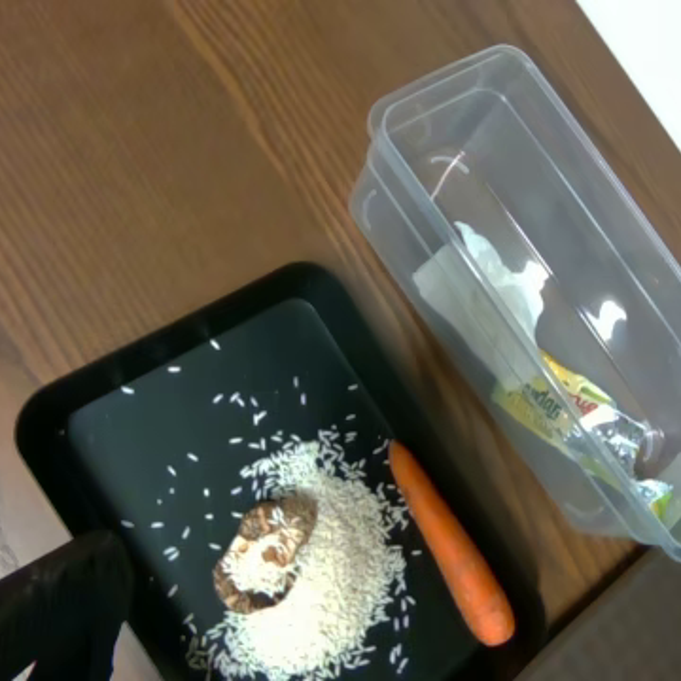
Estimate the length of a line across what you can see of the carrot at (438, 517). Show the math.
True size: about 13.2 cm
Opposite edges: (402, 445), (502, 642)
Apparent size = sqrt((502 - 402)^2 + (642 - 445)^2) = 221 px
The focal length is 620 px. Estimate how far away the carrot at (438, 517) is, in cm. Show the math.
Depth = focal length * true size / apparent size = 620 * 13.2 / 221 = 37.0 cm
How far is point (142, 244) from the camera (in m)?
0.374
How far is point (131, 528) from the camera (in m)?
0.334
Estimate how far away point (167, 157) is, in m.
0.394
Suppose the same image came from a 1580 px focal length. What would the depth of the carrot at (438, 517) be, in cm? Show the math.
Depth = focal length * true size / apparent size = 1580 * 13.2 / 221 = 94.4 cm
